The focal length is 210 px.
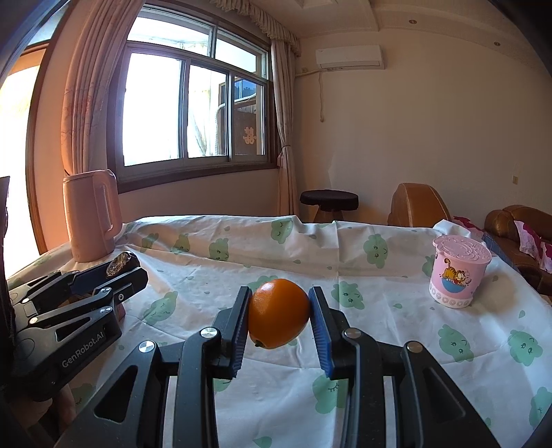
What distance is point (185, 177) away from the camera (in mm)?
1381

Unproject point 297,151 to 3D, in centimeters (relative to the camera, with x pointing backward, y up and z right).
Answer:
(-242.0, 104.4, 23.2)

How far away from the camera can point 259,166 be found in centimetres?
209.7

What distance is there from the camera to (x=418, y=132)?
5.595 ft

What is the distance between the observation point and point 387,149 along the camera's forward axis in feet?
6.428

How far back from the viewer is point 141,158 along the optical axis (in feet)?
3.727

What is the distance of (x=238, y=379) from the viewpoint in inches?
6.31

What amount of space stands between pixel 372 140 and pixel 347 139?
0.293 m

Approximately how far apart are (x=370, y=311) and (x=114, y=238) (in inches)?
23.61

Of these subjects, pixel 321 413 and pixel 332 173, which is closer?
pixel 321 413

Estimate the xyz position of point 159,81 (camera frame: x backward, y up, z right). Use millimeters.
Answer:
(-1041, 1133, -861)

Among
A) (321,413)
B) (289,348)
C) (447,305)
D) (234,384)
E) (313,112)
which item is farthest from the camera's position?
(313,112)

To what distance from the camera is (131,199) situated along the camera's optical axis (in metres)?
1.054

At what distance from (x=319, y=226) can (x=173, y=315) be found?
29.8cm

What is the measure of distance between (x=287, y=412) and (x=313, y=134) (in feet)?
8.662

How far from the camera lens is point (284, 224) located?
0.405 meters

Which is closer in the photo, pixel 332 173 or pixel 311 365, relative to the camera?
pixel 311 365

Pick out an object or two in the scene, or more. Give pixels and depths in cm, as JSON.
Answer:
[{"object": "orange", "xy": [278, 319], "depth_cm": 9.9}, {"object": "pink lidded cup", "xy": [459, 272], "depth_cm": 20.3}]
